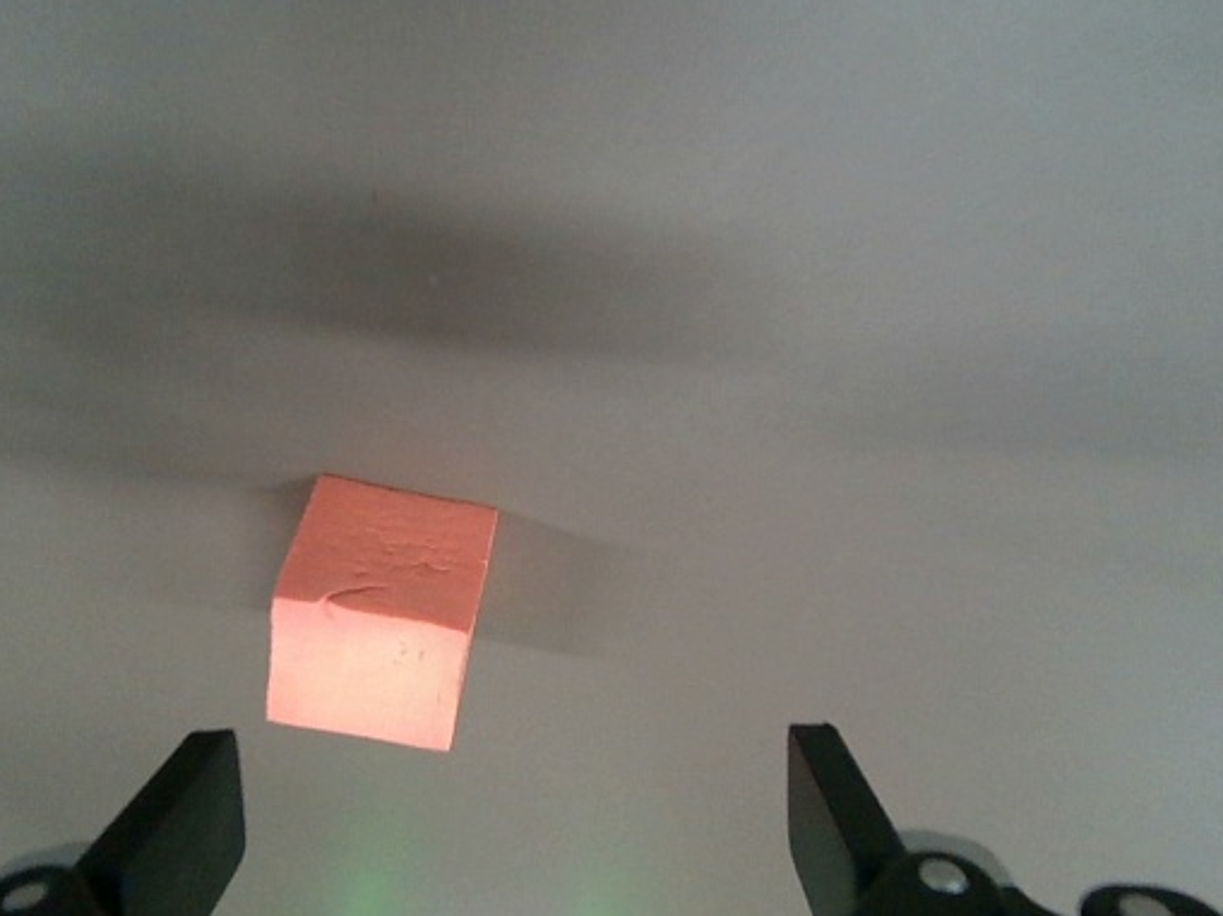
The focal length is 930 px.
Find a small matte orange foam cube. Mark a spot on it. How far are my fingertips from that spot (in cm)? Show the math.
Where the fingertips would meet: pixel (516, 744), depth ≈ 16.4 cm
Small matte orange foam cube: pixel (376, 599), depth ≈ 28.7 cm
Ahead = object depth - fingertip depth = 28.7 - 16.4 = 12.3 cm
Right of the fingertips ≈ -5.1 cm
Down from the fingertips ≈ 0.0 cm
Straight-line distance = √(ahead² + right² + down²) = √(12.3² + (-5.1)² + 0.0²) = 13.3 cm
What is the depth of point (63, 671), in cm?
39.4
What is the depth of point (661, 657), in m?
0.366
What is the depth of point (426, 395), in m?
0.305
